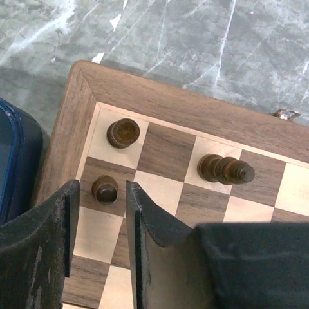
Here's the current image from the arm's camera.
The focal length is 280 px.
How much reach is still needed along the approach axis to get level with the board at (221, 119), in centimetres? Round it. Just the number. 5
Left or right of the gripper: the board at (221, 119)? right
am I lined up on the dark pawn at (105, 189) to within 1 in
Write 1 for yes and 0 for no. 1
